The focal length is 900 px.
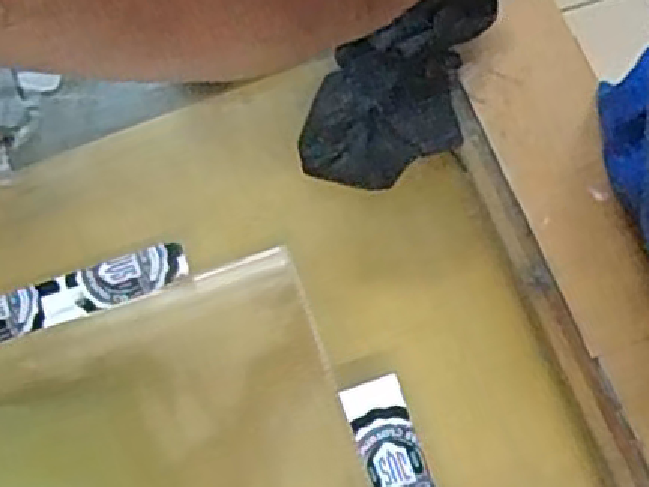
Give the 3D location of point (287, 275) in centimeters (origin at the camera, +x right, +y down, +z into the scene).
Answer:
(-2.1, 1.8, 50.5)

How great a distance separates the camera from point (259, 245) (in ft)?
1.82

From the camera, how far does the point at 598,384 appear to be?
47.7 cm

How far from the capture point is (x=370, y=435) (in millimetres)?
468

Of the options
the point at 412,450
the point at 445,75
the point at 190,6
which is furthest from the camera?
the point at 445,75

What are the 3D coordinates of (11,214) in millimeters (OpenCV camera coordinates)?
(-195, -18, 555)

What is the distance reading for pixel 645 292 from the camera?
0.49 metres

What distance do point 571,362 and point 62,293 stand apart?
282 mm

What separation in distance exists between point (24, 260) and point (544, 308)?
0.32m

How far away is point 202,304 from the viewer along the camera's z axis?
499 millimetres

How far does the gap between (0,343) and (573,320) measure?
31.4cm

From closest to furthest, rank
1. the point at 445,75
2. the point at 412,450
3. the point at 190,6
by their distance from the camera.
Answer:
the point at 190,6 → the point at 412,450 → the point at 445,75

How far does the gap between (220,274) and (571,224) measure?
200 millimetres

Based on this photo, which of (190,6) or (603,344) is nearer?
(190,6)

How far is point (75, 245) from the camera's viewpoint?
55.7 cm

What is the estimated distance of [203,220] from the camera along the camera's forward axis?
55.9 centimetres

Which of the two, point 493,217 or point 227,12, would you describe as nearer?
point 227,12

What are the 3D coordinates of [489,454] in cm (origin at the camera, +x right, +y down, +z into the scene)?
(9.3, 11.9, 50.6)

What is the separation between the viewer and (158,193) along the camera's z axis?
0.56 meters

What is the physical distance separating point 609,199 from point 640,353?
0.293ft

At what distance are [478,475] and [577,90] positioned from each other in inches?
9.13

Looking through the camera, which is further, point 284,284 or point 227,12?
point 284,284

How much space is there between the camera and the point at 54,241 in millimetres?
557
